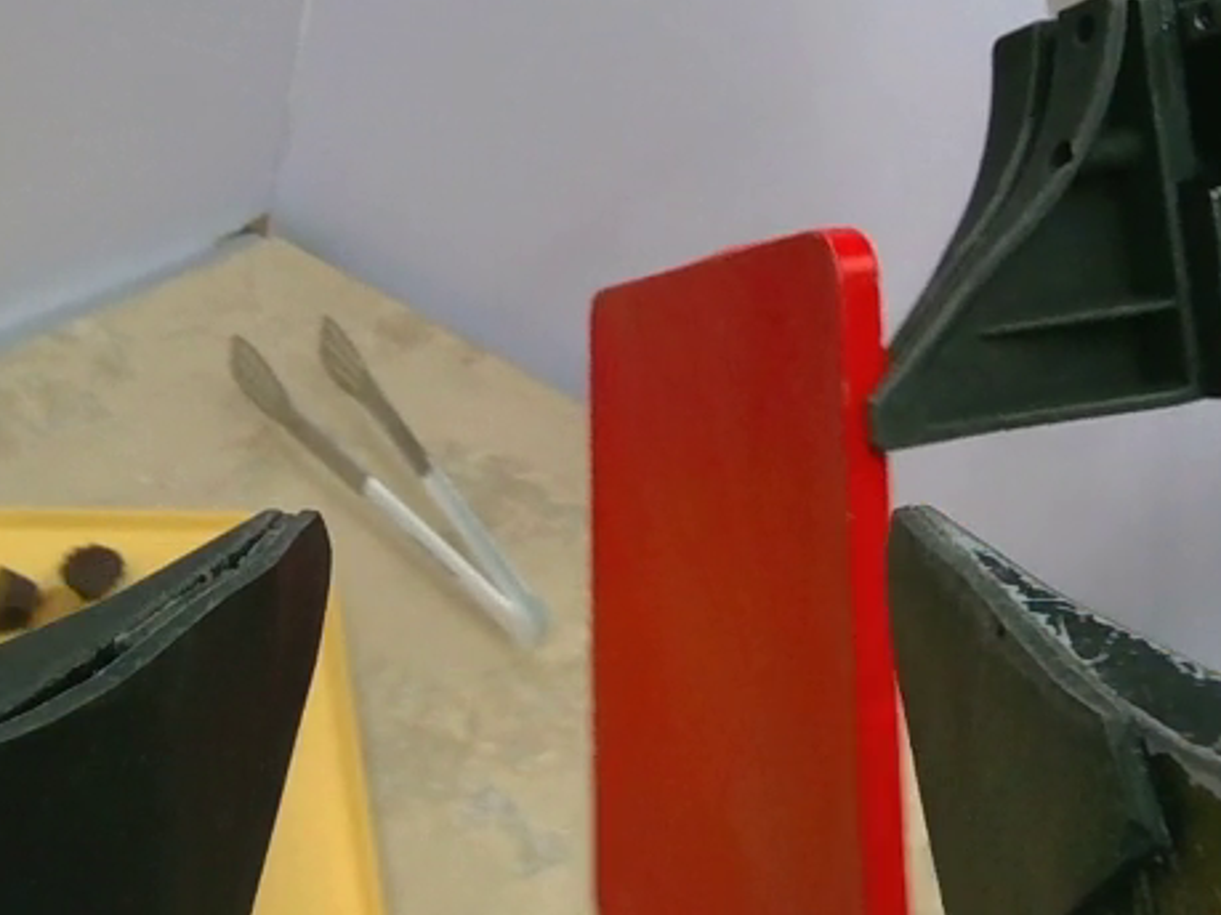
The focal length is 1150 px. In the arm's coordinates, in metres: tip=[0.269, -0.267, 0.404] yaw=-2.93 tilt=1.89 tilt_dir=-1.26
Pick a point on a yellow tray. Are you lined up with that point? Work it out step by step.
Yellow tray: at (317, 913)
Where the gripper would land if it went straight down: below the image
Gap right in the image: about -0.023 m
Gap up in the image: about 0.191 m
Image right, in the arm's axes = (cos(yaw), sin(yaw)) = (cos(-2.93), sin(-2.93)) = (-0.978, -0.210)
Image up, in the arm's axes = (-sin(yaw), cos(yaw)) = (0.210, -0.978)
Move = gap right * image right + gap up * image up = -0.023 * (-0.978, -0.210) + 0.191 * (0.210, -0.978) = (0.063, -0.182) m
Target = tip + move = (0.269, -0.267) + (0.063, -0.182) = (0.332, -0.449) m
Distance to move = sqrt(0.063^2 + (-0.182)^2) = 0.193 m
Lined up (within 0.02 m)? 0.193 >= 0.02, so no
